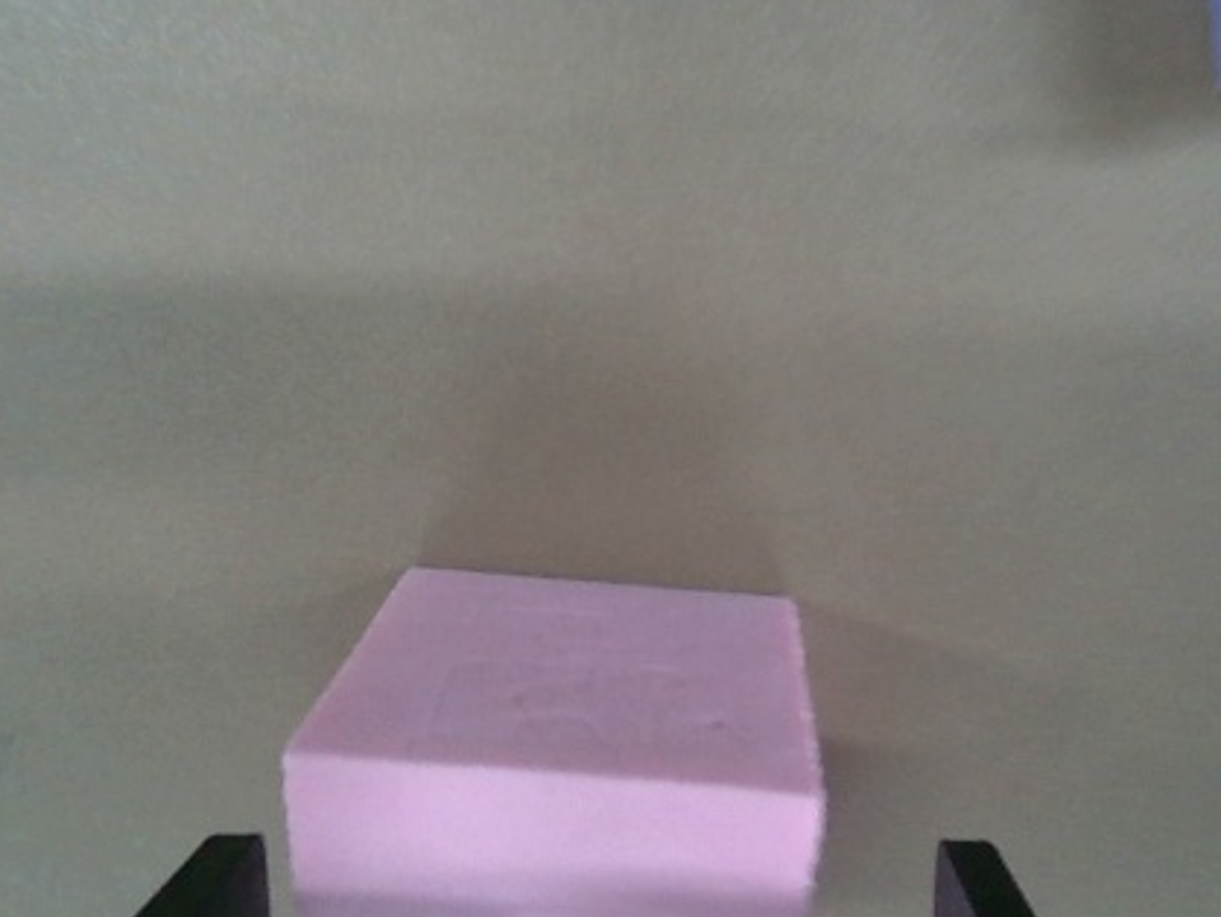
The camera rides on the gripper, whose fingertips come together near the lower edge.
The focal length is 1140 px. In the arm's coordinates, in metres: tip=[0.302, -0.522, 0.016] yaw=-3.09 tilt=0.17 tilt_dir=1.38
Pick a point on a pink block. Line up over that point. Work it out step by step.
Pink block: pixel (556, 798)
Going straight down, the gripper lands at: (601, 904)
Offset right in the image ≈ 0.000 m
Offset up in the image ≈ 0.036 m
Image right, in the arm's axes = (cos(yaw), sin(yaw)) = (cos(-3.09), sin(-3.09)) = (-0.999, -0.052)
Image up, in the arm's axes = (-sin(yaw), cos(yaw)) = (0.052, -0.999)
Move = offset right * image right + offset up * image up = 0.000 * (-0.999, -0.052) + 0.036 * (0.052, -0.999) = (0.002, -0.036) m
Target = tip + move = (0.302, -0.522) + (0.002, -0.036) = (0.304, -0.558) m
Length of the move = sqrt(0.002^2 + (-0.036)^2) = 0.036 m
Already lined up (within 0.02 m)? 0.036 >= 0.02, so no
